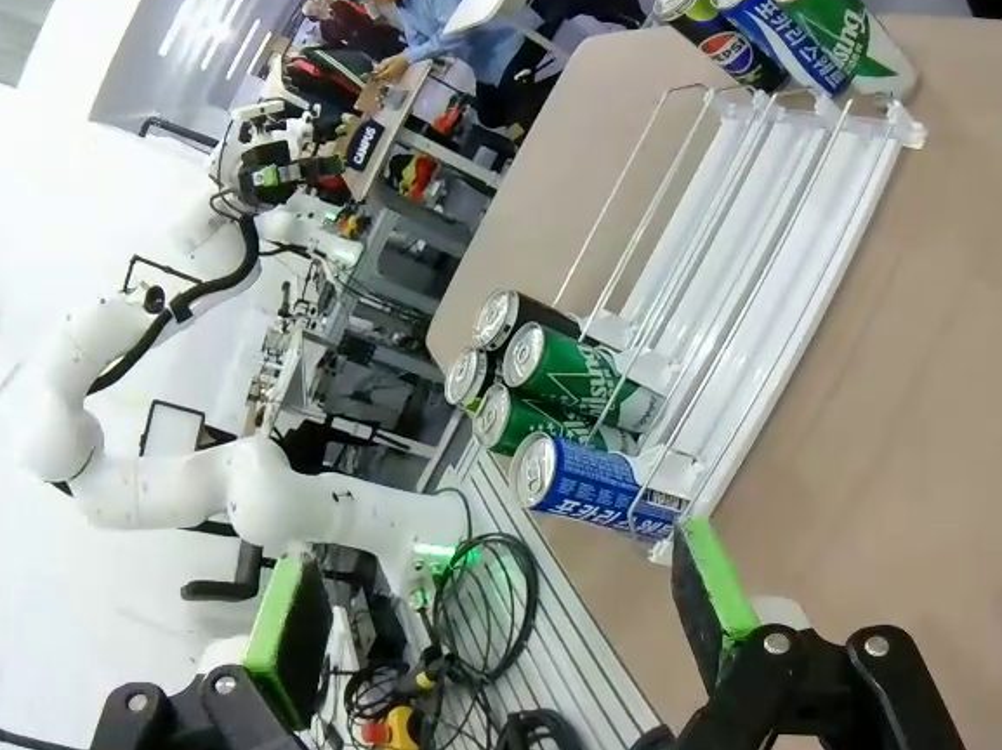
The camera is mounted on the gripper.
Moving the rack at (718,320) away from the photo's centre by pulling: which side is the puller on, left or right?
right
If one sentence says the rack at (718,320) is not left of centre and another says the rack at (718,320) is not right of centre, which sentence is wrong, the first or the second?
the second
